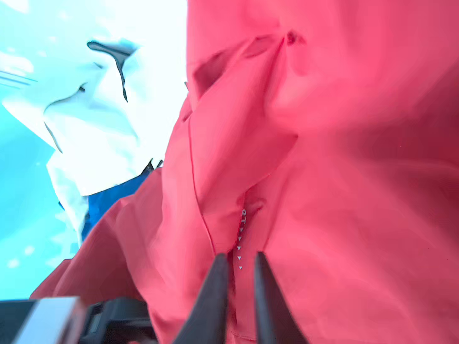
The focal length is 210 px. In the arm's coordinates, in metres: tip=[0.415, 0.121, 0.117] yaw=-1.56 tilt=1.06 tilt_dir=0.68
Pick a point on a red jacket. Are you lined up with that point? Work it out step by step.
Red jacket: at (422, 263)
Where the gripper would land if lowered straight down: (243, 269)
Offset right in the image ~ 0.047 m
Offset up in the image ~ -0.002 m
Image right, in the arm's axes = (cos(yaw), sin(yaw)) = (cos(-1.56), sin(-1.56)) = (0.011, -1.000)
Image up, in the arm's axes = (-sin(yaw), cos(yaw)) = (1.000, 0.011)
Move = offset right * image right + offset up * image up = 0.047 * (0.011, -1.000) + (-0.002) * (1.000, 0.011) = (-0.001, -0.047) m
New position = tip + move = (0.415, 0.121) + (-0.001, -0.047) = (0.414, 0.074) m
Length of the move = sqrt((-0.001)**2 + (-0.047)**2) = 0.047 m
Lined up (within 0.02 m)? 0.047 >= 0.02, so no
